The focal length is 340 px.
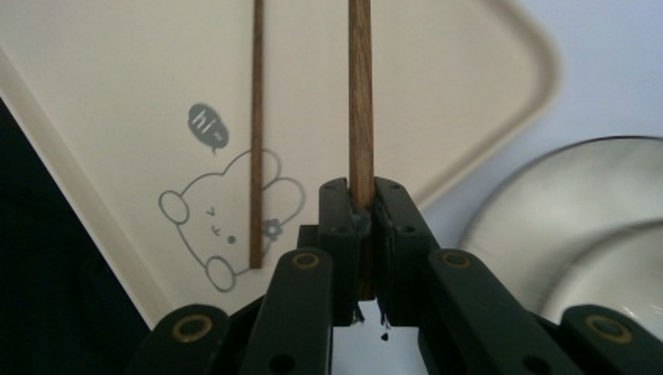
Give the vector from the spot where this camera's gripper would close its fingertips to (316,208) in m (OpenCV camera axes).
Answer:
(-0.017, 0.006, 0.080)

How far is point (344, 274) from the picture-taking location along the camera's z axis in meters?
0.077

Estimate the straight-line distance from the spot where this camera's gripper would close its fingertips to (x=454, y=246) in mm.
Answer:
100

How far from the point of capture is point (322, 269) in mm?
69

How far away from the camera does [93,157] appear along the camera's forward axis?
202 mm

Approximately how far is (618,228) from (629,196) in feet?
0.057

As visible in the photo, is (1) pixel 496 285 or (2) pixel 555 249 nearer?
(1) pixel 496 285

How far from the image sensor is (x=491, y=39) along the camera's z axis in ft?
0.652

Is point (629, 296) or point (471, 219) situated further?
point (471, 219)

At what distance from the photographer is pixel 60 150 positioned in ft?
0.655

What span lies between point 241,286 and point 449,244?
0.118 meters

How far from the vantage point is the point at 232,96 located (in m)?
0.203

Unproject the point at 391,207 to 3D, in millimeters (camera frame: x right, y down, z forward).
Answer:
(16, 5, 88)

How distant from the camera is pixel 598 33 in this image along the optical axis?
0.200m

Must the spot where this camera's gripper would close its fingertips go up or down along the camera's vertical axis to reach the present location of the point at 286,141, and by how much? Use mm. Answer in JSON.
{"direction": "up", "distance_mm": 33}

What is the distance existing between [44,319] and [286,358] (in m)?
0.308

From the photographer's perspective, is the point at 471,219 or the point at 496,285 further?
the point at 471,219

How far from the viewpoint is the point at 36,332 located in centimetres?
25.7

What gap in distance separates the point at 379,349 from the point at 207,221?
4.69 inches

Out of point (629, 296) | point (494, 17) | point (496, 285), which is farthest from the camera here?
point (494, 17)

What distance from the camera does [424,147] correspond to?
0.194 meters

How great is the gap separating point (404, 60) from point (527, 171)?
0.093 meters

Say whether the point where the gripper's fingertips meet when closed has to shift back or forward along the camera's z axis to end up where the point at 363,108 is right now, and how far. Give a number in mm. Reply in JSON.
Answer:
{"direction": "back", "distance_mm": 19}

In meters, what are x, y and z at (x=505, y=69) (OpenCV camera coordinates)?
(0.102, -0.068, 0.196)

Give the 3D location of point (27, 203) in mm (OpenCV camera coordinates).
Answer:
(-244, 14, 271)

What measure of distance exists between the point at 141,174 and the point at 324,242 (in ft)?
0.543

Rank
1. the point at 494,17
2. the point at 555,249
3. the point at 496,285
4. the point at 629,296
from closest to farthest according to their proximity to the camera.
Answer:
the point at 496,285
the point at 629,296
the point at 555,249
the point at 494,17
